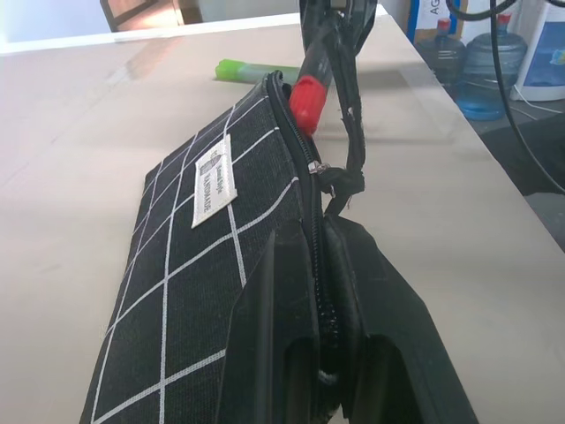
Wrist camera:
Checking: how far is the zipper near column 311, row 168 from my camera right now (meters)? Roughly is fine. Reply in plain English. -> The zipper near column 311, row 168 sits 0.11 meters from the camera.
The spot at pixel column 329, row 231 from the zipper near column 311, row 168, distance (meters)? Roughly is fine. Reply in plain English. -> The vector from the spot at pixel column 329, row 231 to the zipper near column 311, row 168 has a length of 0.04 meters.
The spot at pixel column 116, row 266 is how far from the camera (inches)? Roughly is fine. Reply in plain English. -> The distance from the camera to the spot at pixel column 116, row 266 is 9 inches.
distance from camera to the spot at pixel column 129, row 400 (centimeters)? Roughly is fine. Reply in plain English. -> The spot at pixel column 129, row 400 sits 13 centimeters from the camera.
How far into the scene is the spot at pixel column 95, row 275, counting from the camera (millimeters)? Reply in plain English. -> The distance between the lens and the spot at pixel column 95, row 275 is 223 millimeters.
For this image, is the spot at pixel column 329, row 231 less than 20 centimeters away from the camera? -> yes
